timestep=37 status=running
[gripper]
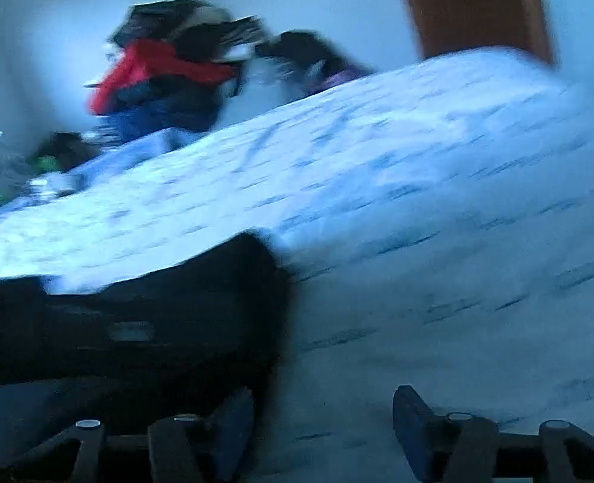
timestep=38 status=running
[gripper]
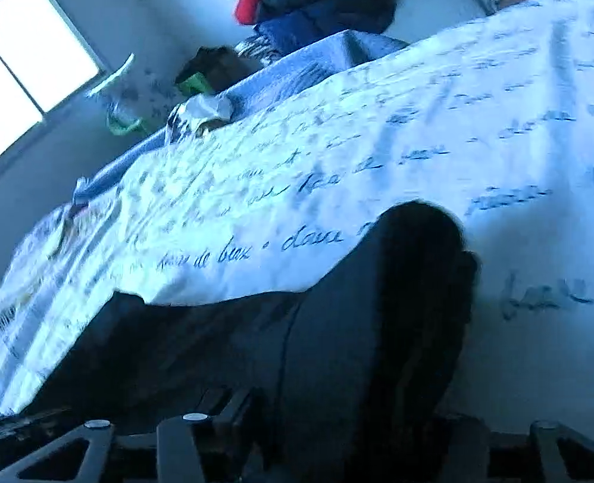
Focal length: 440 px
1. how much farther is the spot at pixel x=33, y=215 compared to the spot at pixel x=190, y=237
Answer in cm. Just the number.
180
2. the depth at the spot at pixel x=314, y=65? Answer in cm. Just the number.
86
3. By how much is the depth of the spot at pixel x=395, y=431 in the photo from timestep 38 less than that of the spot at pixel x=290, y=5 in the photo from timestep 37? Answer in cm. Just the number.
215
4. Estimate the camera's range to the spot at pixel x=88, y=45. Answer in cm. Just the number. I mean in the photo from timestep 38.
251
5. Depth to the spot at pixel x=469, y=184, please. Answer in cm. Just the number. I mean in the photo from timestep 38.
19
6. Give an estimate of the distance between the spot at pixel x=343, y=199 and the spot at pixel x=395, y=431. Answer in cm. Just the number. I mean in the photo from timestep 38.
18
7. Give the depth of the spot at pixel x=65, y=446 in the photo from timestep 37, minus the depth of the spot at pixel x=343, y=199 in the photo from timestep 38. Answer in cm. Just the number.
-18
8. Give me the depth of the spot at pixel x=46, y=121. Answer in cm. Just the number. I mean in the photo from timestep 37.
286
